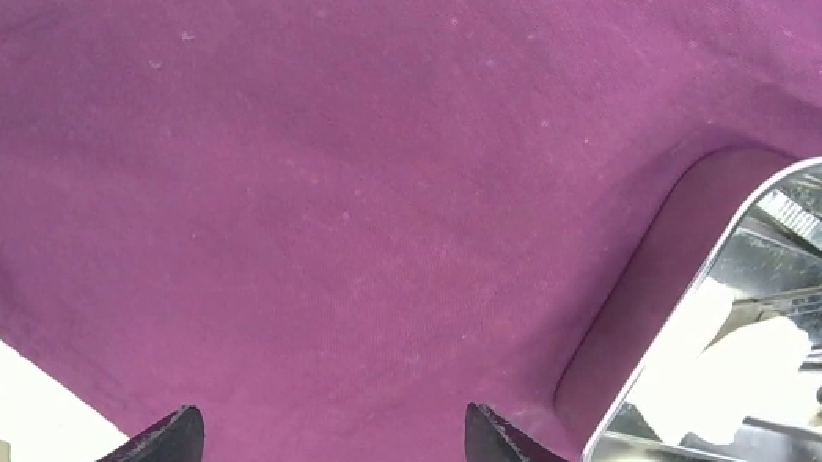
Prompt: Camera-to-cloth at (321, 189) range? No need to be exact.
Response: approx. 226 millimetres

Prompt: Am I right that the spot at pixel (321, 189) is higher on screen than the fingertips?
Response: yes

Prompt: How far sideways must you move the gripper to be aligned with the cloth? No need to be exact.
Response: 9 millimetres to the left

